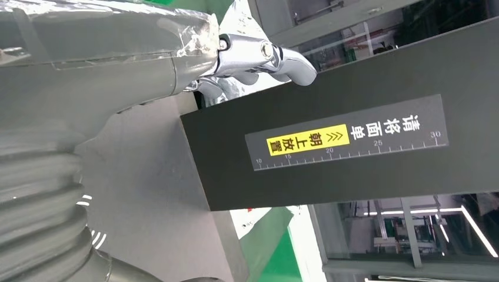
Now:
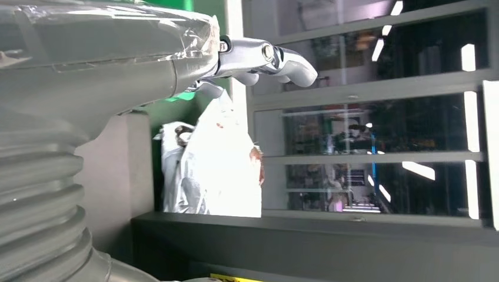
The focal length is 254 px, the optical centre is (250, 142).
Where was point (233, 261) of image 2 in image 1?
[286, 119]
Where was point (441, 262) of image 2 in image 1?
out of view
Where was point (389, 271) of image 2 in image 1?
[454, 70]
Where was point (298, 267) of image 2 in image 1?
[353, 100]
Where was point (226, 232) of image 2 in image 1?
[273, 93]
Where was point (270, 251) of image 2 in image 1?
[321, 95]
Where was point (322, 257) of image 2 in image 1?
[376, 81]
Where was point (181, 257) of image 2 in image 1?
[234, 134]
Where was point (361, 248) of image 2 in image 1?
[418, 57]
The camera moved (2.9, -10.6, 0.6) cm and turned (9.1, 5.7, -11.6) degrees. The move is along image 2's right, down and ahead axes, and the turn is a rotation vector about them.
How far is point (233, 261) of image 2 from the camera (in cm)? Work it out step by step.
In image 1: (286, 119)
Lens distortion: small
With the camera's turn undone = (286, 119) rotated by (-9.1, -5.7, 11.6) degrees = (260, 164)
Disparity in y = 164 - 261 = -97 px
Pixels from centre = 164 - 142 = 22 px
Depth = (focal length · move down - pixels from centre · move ahead) / disparity = (254 · (-10.6) - 22 · 0.6) / (-97) = (-2692.4 - 13.2) / (-97) = -2705.6 / (-97) = 27.9 cm
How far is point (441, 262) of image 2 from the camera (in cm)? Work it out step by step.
In image 1: out of view, so can't triangulate
Depth ≈ 20.7 cm
